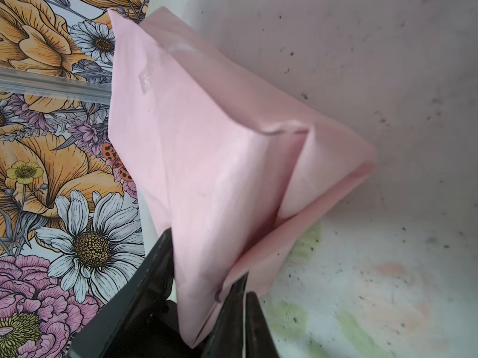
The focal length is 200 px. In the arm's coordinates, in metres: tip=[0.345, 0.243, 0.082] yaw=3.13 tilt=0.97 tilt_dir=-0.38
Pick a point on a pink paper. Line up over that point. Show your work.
Pink paper: at (194, 128)
Spot straight below the gripper: (323, 259)
Offset right in the picture ≈ -0.001 m
Offset up in the picture ≈ 0.073 m
Picture right, in the arm's axes = (cos(yaw), sin(yaw)) = (cos(3.13), sin(3.13)) = (-1.000, 0.012)
Picture up, in the arm's axes = (-sin(yaw), cos(yaw)) = (-0.012, -1.000)
Move = offset right · picture right + offset up · picture up = -0.001 · (-1.000, 0.012) + 0.073 · (-0.012, -1.000) = (0.000, -0.073) m
New position = tip + move = (0.345, 0.243) + (0.000, -0.073) = (0.345, 0.170) m
Length of the move = √(0.000² + (-0.073)²) = 0.073 m
Lined up to begin with (within 0.02 m)? 0.073 ≥ 0.02, so no
